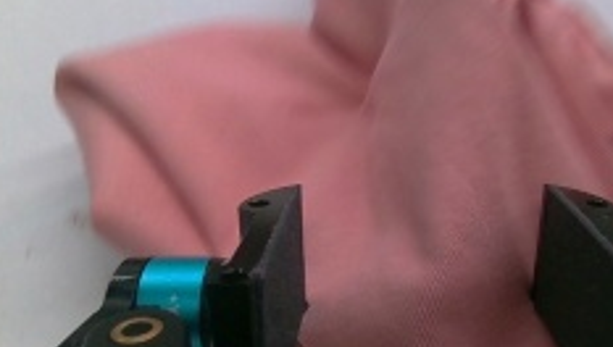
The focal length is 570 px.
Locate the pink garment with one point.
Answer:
(432,159)

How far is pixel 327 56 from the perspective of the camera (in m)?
0.168

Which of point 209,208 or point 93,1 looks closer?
point 209,208

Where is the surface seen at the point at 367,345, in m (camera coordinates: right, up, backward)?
(0.010, -0.028, -0.091)

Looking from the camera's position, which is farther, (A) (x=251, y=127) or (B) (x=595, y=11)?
(B) (x=595, y=11)

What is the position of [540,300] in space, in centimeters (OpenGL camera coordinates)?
(4.0, -2.2, -9.2)

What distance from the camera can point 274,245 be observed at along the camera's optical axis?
0.081m

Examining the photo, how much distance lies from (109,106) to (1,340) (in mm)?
61

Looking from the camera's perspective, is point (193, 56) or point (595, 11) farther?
point (595, 11)

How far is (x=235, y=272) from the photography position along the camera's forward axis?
2.92 inches

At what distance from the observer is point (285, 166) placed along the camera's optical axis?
0.132 metres

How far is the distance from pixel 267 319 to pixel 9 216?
4.86 inches

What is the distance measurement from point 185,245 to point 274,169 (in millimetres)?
27

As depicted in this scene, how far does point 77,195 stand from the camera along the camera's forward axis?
17.5 cm

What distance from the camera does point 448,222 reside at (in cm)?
9.3

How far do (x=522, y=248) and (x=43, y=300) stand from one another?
0.384 ft

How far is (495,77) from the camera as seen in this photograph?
102mm

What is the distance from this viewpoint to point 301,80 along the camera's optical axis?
0.159 m
